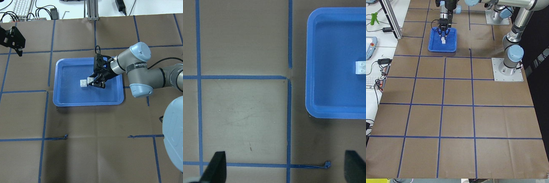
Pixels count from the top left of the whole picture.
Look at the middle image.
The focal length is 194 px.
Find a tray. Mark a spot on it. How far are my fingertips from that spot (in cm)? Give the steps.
Where the fingertips would meet: at (286, 152), depth ≈ 16.0 cm
Tray: at (337, 40), depth ≈ 49.3 cm
Ahead = object depth - fingertip depth = 49.3 - 16.0 = 33.3 cm
Right of the fingertips ≈ 15.5 cm
Down from the fingertips ≈ -16.5 cm
Straight-line distance = √(ahead² + right² + down²) = √(33.3² + 15.5² + (-16.5)²) = 40.3 cm
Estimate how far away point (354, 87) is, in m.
0.501
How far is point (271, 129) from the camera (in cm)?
52.2
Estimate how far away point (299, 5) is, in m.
0.493
